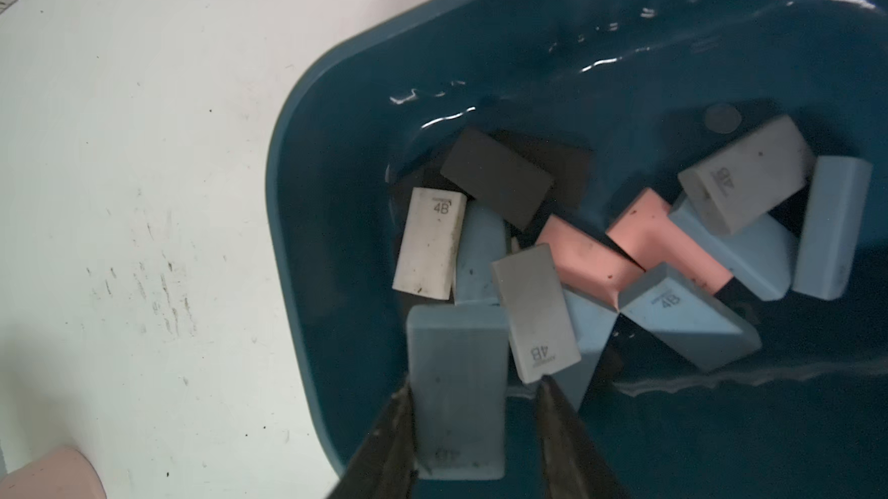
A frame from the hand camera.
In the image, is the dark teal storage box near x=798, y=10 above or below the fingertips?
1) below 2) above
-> 2
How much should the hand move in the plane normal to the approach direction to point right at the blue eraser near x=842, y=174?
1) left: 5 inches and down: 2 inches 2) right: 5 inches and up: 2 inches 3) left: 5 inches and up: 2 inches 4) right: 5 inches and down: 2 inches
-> 2
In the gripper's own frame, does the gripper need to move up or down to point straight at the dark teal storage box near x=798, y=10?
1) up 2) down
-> 1
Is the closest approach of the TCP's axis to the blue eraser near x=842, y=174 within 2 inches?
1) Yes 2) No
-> 2
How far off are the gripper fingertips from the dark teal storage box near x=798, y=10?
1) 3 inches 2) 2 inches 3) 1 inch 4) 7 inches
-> 4
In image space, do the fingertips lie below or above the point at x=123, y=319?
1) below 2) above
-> 1
